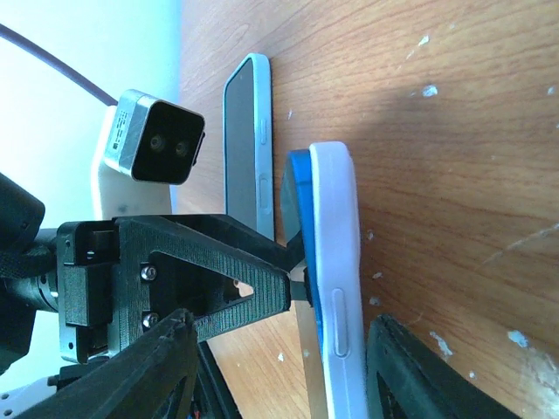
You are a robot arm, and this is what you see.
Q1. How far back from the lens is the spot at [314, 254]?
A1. Roughly 9.7 cm from the viewpoint.

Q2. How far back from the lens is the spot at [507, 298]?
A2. Roughly 9.3 cm from the viewpoint.

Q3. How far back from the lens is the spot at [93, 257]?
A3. Roughly 15.6 cm from the viewpoint.

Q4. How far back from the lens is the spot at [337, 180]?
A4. Roughly 9.5 cm from the viewpoint.

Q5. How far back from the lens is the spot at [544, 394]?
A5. Roughly 8.5 cm from the viewpoint.

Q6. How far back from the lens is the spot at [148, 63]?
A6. Roughly 59.5 cm from the viewpoint.

